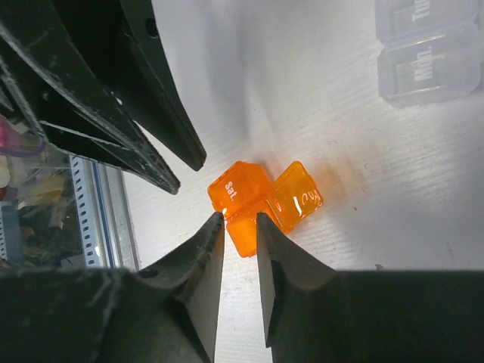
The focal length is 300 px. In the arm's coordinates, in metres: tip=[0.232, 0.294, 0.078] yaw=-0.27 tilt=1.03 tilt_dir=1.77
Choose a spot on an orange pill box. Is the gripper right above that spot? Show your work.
Orange pill box: at (244, 192)
Going straight down, the gripper lands at: (278, 212)
Gap right in the picture ≈ -0.026 m
Gap up in the picture ≈ 0.011 m
Picture right, in the arm's axes = (cos(yaw), sin(yaw)) = (cos(-0.27), sin(-0.27)) = (0.964, -0.267)
Picture up, in the arm's axes = (-sin(yaw), cos(yaw)) = (0.267, 0.964)
Move = gap right × picture right + gap up × picture up = -0.026 × (0.964, -0.267) + 0.011 × (0.267, 0.964) = (-0.022, 0.018) m
Goal = tip + move = (0.232, 0.294) + (-0.022, 0.018) = (0.210, 0.312) m
Distance to move = √((-0.022)² + 0.018²) = 0.028 m
Lined up (within 0.02 m)? 0.028 ≥ 0.02, so no
